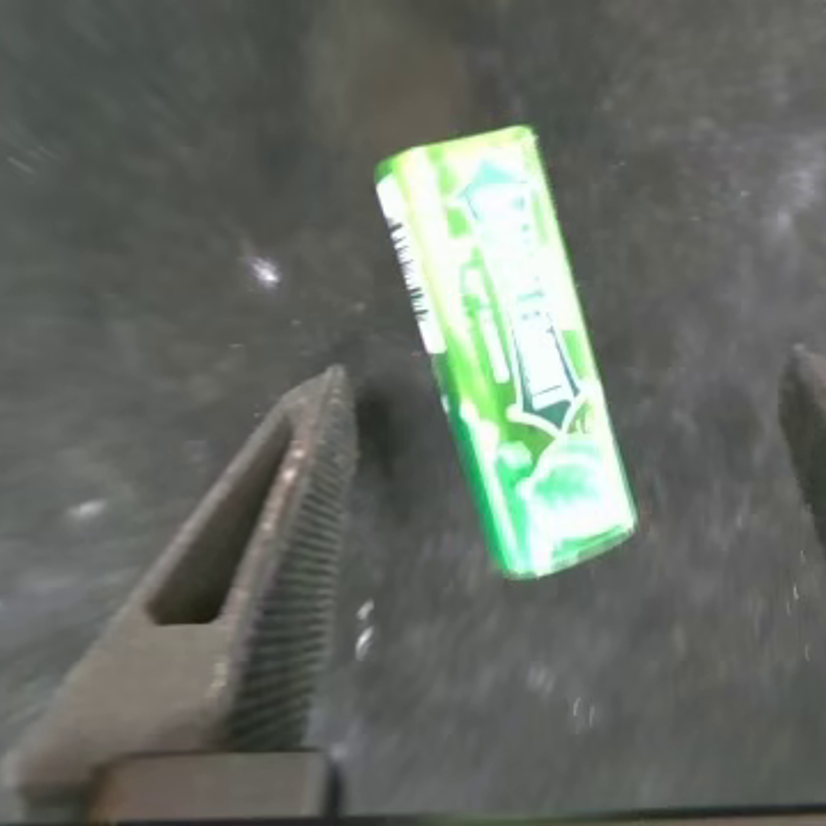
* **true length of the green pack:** 8.3 centimeters.
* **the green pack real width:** 2.9 centimeters.
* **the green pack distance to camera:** 13.7 centimeters.
